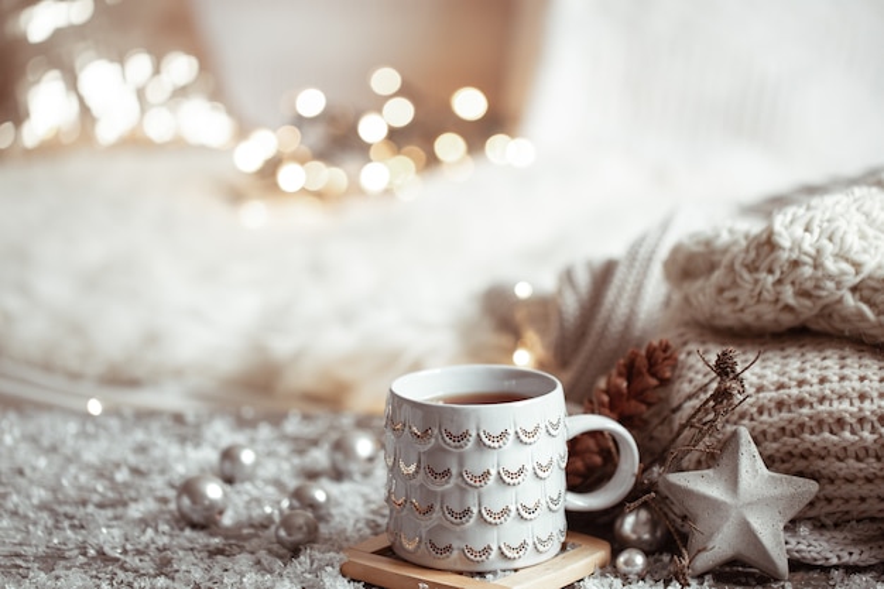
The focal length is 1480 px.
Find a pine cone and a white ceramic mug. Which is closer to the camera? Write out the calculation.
Pine cone: pixel (619, 407), depth: about 77.2 cm
White ceramic mug: pixel (486, 466), depth: about 69.3 cm
Compare the depths: 69.3 < 77.2
Closer: white ceramic mug
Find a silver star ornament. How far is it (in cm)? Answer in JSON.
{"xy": [739, 509], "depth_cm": 70.0}
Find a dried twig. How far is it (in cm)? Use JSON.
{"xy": [694, 441], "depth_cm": 72.6}
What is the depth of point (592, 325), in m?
0.924
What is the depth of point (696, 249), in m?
0.791
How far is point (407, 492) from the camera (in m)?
0.709
